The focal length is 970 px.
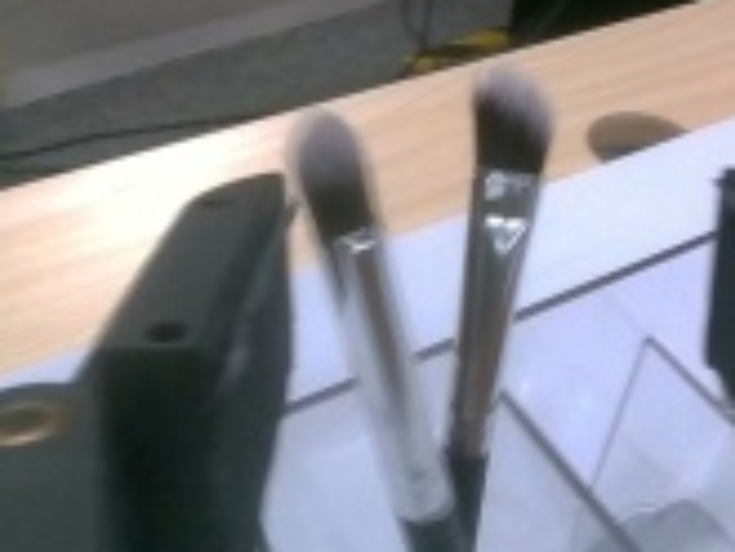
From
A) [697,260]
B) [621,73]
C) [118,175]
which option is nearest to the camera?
[697,260]

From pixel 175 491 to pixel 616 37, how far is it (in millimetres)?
425

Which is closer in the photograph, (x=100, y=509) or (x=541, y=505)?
(x=100, y=509)

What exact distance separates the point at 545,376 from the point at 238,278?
92 mm

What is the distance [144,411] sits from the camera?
0.074 m

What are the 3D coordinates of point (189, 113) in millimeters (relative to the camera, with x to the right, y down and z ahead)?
(-281, -260, 1529)

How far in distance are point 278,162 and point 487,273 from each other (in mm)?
240

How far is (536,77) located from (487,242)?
0.307 m

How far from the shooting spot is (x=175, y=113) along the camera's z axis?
1526mm

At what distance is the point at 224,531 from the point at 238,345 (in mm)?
14

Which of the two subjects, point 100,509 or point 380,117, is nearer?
point 100,509

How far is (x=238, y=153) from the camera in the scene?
368 millimetres

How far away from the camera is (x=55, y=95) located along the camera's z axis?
5.034 ft

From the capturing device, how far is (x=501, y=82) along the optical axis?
131mm

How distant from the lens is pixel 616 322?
0.546 ft

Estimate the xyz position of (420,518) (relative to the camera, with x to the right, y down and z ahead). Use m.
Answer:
(0.006, 0.027, 0.113)

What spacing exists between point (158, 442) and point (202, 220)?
0.026 metres

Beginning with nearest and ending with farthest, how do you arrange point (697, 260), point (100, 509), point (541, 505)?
point (100, 509)
point (541, 505)
point (697, 260)

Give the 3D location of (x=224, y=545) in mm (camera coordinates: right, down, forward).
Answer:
(-11, 21, 78)

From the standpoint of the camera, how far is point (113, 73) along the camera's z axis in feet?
5.197

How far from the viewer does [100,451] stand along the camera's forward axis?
6.7 centimetres

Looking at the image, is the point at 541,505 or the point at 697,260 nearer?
the point at 541,505

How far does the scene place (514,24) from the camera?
1.432m
